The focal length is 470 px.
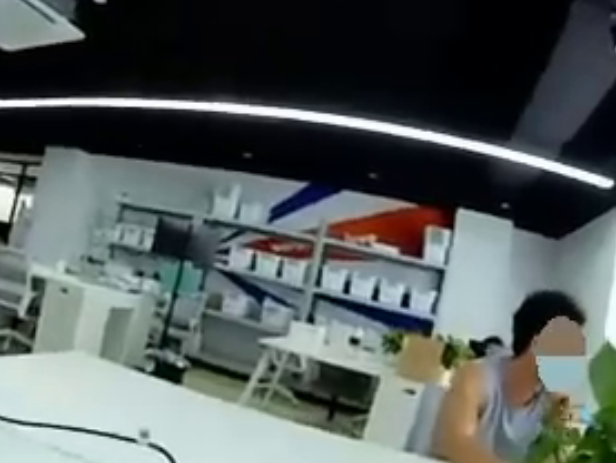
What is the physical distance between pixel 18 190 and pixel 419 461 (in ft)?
17.889

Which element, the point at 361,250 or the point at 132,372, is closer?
the point at 132,372

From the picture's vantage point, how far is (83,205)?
5171 mm

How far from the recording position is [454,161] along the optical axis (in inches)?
178.78

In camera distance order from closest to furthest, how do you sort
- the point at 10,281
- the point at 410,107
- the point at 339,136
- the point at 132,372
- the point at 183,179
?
the point at 132,372 → the point at 10,281 → the point at 410,107 → the point at 339,136 → the point at 183,179

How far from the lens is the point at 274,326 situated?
4855mm

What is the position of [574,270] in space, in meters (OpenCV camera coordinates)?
(2.688, 0.283, 4.101)

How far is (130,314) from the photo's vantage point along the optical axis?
3.656 m

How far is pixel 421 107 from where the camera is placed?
3.552 m

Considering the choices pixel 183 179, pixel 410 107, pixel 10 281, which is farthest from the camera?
pixel 183 179

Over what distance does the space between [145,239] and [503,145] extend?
389.6cm

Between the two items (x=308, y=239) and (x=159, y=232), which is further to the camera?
(x=308, y=239)

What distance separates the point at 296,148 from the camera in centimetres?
509.1

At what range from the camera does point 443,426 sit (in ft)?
3.596

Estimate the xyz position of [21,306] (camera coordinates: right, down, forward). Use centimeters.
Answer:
(-213.8, 54.2, 301.9)

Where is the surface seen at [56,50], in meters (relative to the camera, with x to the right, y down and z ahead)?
(-2.012, -1.623, 3.373)

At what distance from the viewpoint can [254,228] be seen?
5.145 meters

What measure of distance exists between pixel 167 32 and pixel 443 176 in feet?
10.406

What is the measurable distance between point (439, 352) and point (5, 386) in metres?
2.494

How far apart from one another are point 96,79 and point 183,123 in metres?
1.229

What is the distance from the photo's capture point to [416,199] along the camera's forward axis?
16.686ft

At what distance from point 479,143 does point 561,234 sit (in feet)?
6.251

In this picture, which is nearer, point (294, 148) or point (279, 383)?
point (279, 383)
